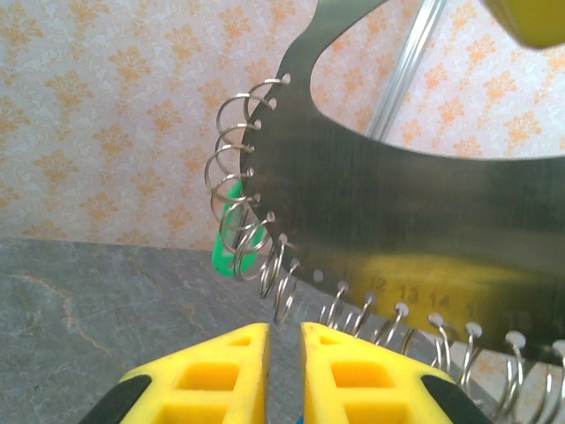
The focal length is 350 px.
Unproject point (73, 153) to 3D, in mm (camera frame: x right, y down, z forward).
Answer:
(-343, -90, 553)

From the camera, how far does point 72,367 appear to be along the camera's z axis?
1.134ft

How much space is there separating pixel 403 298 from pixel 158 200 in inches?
24.34

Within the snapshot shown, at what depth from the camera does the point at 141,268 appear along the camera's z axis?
21.39 inches

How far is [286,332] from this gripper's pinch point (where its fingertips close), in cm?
45.2

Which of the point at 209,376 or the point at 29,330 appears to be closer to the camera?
the point at 209,376

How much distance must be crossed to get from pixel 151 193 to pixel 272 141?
1.878 ft

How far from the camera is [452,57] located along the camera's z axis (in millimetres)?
708

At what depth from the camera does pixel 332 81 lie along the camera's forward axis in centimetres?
72.7

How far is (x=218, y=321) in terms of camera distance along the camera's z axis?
1.608ft

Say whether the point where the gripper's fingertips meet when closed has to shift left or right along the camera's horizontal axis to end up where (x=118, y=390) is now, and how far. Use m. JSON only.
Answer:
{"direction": "left", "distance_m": 0.030}

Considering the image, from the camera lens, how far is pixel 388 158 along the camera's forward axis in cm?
10.2

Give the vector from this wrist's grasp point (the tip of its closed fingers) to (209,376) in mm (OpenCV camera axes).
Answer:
(-17, 0, -21)

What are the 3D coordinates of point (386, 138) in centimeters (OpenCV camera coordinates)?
(24.1, -17.0, 82.9)

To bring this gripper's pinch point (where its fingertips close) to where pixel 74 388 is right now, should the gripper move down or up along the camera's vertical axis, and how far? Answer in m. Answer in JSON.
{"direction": "down", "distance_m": 0.135}

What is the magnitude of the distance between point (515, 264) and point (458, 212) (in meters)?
0.018

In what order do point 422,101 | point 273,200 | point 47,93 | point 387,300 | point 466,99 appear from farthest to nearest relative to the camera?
point 422,101 > point 466,99 > point 47,93 > point 273,200 > point 387,300

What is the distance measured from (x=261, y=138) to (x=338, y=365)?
0.084 m

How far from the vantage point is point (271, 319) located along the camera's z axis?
21.19 inches

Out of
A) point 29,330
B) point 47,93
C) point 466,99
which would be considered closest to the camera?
point 29,330

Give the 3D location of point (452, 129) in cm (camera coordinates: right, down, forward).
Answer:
(33.6, -16.1, 69.3)

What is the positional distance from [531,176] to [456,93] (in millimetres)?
711

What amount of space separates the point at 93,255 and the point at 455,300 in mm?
556

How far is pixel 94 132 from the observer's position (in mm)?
554

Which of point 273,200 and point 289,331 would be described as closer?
point 273,200

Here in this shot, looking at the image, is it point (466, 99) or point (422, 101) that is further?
point (422, 101)

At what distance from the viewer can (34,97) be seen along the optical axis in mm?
499
